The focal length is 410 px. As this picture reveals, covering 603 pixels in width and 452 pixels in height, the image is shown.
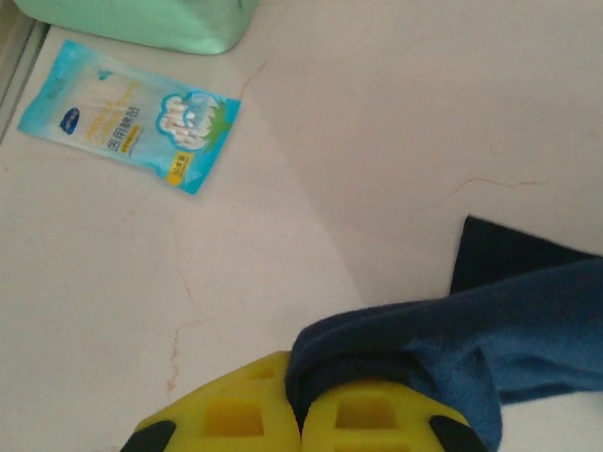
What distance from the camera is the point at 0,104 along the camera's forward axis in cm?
35.1

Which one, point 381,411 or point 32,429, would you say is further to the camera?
point 32,429

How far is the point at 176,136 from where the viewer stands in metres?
0.33

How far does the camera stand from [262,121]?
354mm

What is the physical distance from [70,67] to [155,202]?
151 millimetres

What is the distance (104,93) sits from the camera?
34.9 centimetres

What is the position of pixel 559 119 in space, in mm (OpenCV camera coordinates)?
(232, -96, 363)

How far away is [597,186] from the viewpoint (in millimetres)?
349

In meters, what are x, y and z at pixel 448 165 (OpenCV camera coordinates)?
(0.127, -0.052, 0.350)

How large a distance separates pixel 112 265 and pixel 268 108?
18.7cm

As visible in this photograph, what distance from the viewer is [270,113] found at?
0.36 metres

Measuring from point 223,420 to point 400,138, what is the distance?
0.32 meters

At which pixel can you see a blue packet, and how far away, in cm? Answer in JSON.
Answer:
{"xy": [133, 128], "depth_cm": 33.5}

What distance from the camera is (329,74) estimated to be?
367mm

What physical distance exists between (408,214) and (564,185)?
0.462ft

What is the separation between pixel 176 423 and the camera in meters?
0.06

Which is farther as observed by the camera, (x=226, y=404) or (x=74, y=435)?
(x=74, y=435)
